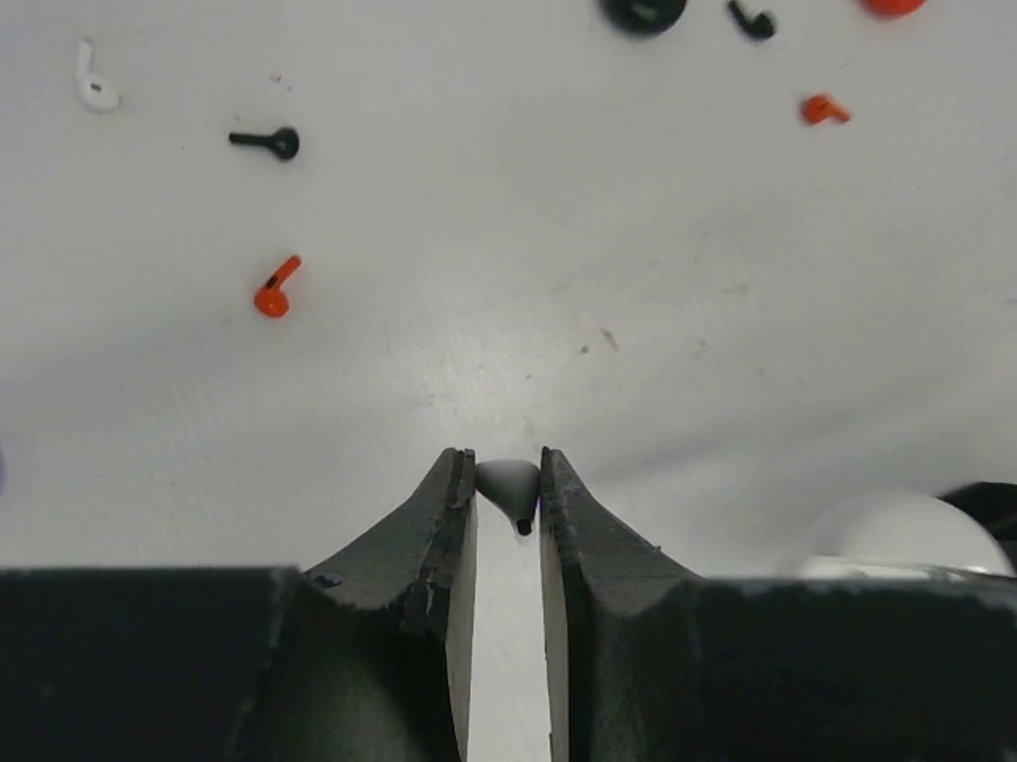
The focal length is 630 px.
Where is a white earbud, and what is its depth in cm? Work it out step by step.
Location: (100, 96)
Opposite edges: (78, 56), (108, 112)
Apparent span = √((108 − 78)² + (112 − 56)²) = 64 px
Real span ≈ 2.7 cm
Depth = focal length × real span / apparent span = 630 × 2.7 / 64 = 26.6 cm
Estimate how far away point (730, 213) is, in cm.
36.4
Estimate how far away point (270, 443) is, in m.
0.308
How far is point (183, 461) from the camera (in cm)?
29.9
